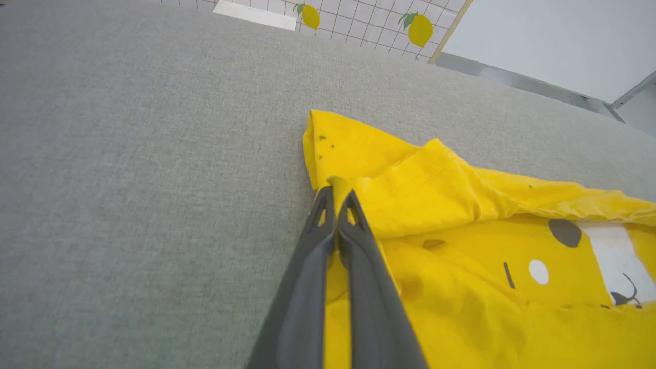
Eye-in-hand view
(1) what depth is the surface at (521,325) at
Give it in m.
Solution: 0.145 m.
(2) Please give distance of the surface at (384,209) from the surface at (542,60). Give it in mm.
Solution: Straight line: 1352 mm.
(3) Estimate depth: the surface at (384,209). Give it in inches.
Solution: 5.9 in from the camera.
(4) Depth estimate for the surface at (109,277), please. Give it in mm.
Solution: Close to 122 mm.
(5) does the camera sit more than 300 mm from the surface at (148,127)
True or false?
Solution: False.
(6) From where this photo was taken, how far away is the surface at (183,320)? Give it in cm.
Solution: 12.0 cm.
